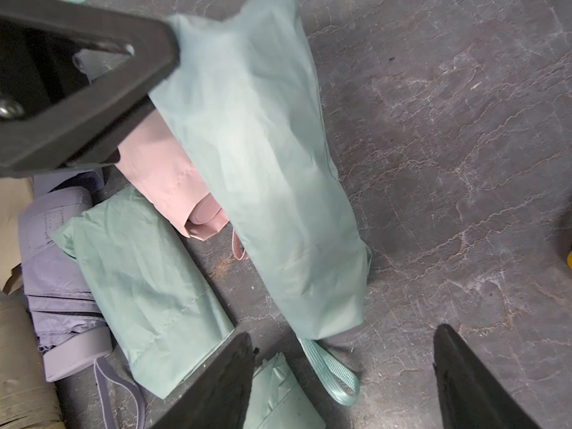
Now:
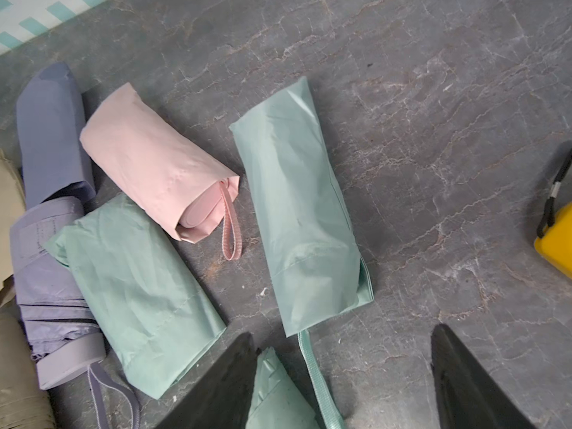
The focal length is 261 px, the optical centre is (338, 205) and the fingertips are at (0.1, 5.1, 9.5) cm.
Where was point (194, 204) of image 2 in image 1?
[204, 200]
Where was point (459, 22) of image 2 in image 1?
[491, 15]
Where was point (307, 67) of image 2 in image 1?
[324, 60]
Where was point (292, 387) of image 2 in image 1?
[302, 396]
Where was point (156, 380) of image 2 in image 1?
[163, 379]
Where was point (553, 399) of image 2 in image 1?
out of view
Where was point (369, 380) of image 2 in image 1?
[382, 393]
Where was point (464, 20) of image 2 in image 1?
[496, 13]
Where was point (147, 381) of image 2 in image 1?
[153, 379]
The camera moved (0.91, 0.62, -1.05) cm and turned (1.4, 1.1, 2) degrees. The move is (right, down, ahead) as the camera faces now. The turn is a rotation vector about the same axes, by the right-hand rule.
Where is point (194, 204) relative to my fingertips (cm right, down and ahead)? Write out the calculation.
Match in image 1: (204, 200)
Lens distortion: small
Without the rotation = (204, 200) rotated by (-1.4, -1.1, -2) degrees = (198, 211)
Disparity in y = 211 - 204 = 7 px, too small to triangulate
Depth ~ 22.0 cm
Right of the camera = (x - centre x) * depth / focal length = (194 - 338) * 22.0 / 261 = -12.1 cm
Down from the camera = (y - centre y) * depth / focal length = (204 - 205) * 22.0 / 261 = -0.1 cm
From the fingertips = (right, down, depth) - fingertips = (-12.1, -0.1, 22.0) - (0.1, 5.1, 9.5) = (-12.2, -5.2, 12.5) cm
Is that point where the fingertips would close? no
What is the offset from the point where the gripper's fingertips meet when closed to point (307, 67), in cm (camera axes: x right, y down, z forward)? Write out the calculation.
Match in image 1: (324, 60)
Lens distortion: small
Without the rotation = (324, 60) rotated by (-1.4, -1.1, -2) degrees = (314, 69)
Disparity in x = 314 - 307 = 7 px, too small to triangulate
Depth ~ 25.7 cm
Right of the camera ~ -3.1 cm
Down from the camera ~ -12.6 cm
From the fingertips = (right, down, depth) - fingertips = (-3.1, -12.6, 25.7) - (0.1, 5.1, 9.5) = (-3.2, -17.7, 16.2) cm
Is that point where the fingertips would close? no
